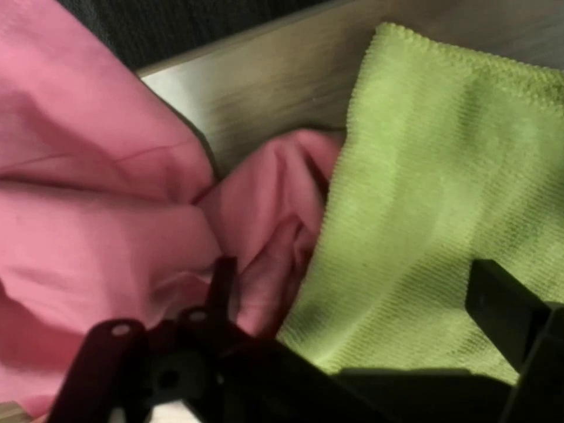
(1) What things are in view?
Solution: A pink cloth, a yellow-green cloth, a wood-look surface and black gripper parts.
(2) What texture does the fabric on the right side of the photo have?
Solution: It has a fine, ribbed texture with a stitched edge along the top.
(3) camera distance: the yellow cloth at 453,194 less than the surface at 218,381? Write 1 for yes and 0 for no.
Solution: 0
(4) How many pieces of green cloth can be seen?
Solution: There is one piece of green cloth.
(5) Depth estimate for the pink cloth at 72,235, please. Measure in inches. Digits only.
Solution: 5
